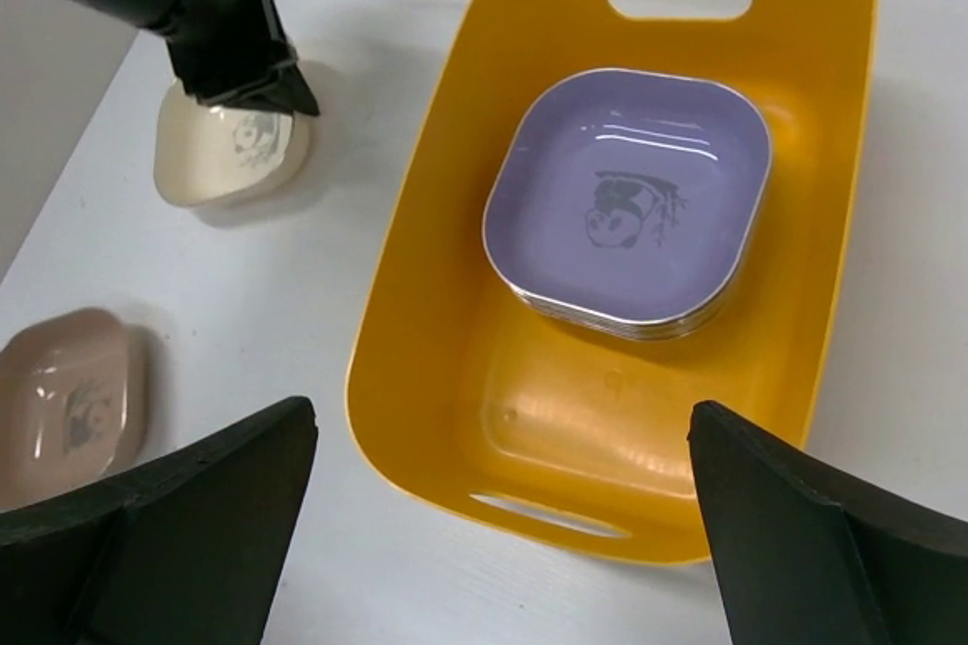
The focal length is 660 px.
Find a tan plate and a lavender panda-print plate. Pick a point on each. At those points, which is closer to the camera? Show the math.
Tan plate: pixel (60, 427), depth ~ 51.2 cm
Lavender panda-print plate: pixel (627, 199), depth ~ 38.5 cm
Comparison: 38.5 < 51.2
Answer: lavender panda-print plate
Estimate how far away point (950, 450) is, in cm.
33.1
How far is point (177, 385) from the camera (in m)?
0.49
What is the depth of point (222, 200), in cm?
52.4
